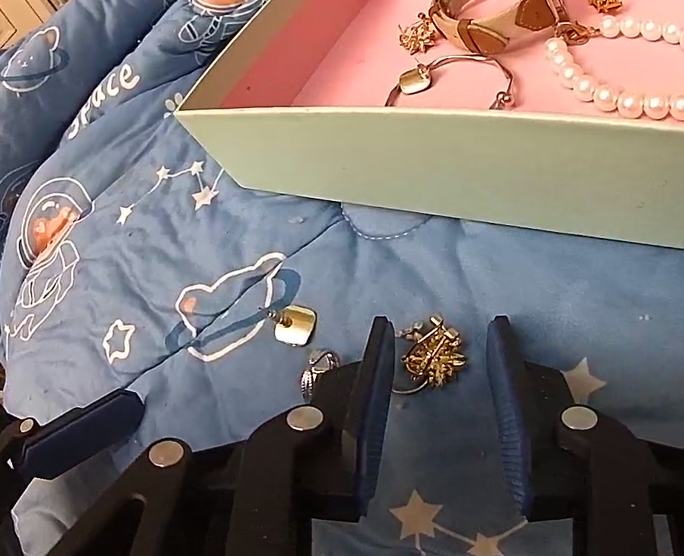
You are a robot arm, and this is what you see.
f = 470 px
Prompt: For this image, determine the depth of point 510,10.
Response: 15.1 cm

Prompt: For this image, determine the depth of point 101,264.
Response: 21.9 cm

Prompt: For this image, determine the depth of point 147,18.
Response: 26.9 cm

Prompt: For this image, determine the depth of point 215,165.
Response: 21.9 cm

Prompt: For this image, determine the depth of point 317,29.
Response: 21.9 cm

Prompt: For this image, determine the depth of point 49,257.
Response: 24.4 cm

